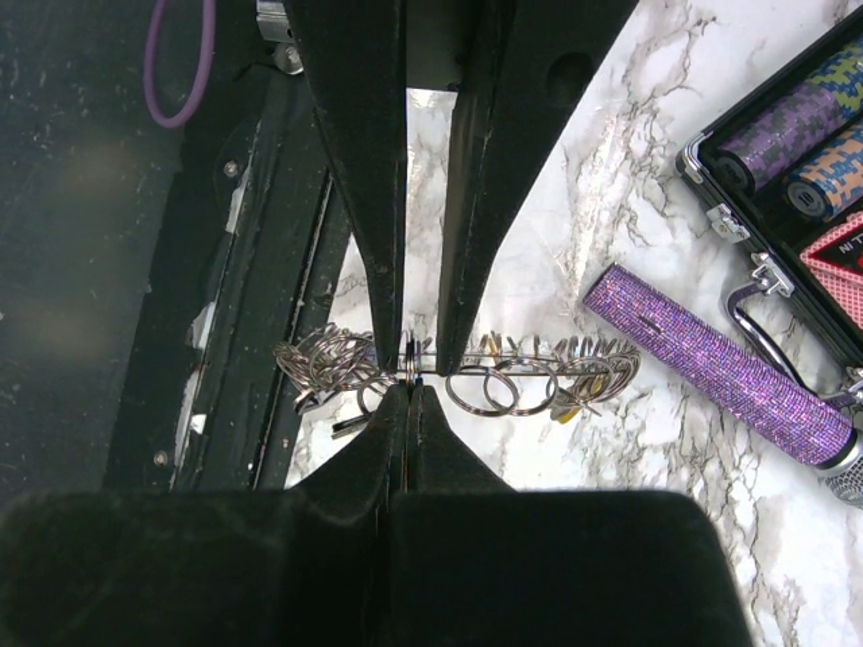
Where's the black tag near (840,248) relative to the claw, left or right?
Right
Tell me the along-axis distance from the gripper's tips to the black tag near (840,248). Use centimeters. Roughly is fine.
Approximately 18 centimeters
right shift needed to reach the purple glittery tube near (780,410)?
Yes
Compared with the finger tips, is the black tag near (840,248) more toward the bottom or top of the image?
Top
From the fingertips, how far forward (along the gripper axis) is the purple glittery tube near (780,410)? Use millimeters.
Approximately 92 millimeters
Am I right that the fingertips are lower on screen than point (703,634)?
No
